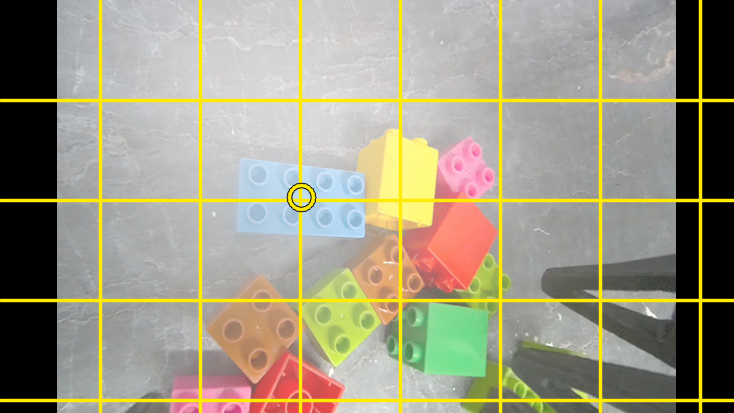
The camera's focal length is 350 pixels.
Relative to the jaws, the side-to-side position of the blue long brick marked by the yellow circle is 1.0 cm left.
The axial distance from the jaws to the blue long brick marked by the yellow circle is 8.7 cm.
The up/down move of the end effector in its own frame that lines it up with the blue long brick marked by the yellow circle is 2.2 cm up.
